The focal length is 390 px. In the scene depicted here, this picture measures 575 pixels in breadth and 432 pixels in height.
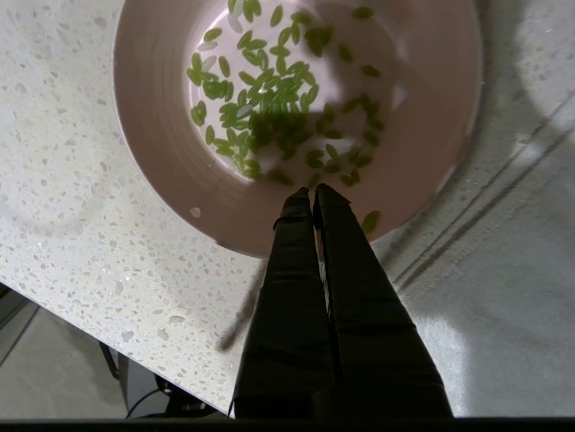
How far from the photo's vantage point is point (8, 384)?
1437 millimetres

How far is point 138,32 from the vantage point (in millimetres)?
126

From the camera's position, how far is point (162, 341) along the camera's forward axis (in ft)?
0.75

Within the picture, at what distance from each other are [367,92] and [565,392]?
21.5 centimetres

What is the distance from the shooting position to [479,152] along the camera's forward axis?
17.8 cm

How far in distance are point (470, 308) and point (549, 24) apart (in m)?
0.14

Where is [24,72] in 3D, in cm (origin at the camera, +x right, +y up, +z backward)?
(-11.7, 6.4, -16.9)

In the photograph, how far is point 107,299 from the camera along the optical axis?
0.708 feet

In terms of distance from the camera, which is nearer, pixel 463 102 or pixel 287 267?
pixel 287 267

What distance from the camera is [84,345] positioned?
1337 millimetres

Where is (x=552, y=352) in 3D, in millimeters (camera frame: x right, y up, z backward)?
(150, -78, -218)

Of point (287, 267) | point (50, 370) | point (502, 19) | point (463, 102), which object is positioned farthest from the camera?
point (50, 370)

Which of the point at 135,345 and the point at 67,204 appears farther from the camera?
the point at 135,345

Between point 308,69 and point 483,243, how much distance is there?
0.397 ft

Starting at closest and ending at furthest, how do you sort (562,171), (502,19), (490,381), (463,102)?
(463,102) → (502,19) → (562,171) → (490,381)

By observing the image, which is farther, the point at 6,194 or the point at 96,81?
the point at 6,194

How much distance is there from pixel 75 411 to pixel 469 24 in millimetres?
1799

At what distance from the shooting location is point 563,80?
166 millimetres

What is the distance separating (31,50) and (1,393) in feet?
5.92

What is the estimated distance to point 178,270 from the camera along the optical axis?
0.681ft

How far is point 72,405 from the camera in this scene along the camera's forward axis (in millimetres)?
1458

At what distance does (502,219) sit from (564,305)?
6.6cm

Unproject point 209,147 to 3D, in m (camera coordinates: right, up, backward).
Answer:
(-0.037, 0.032, -0.178)
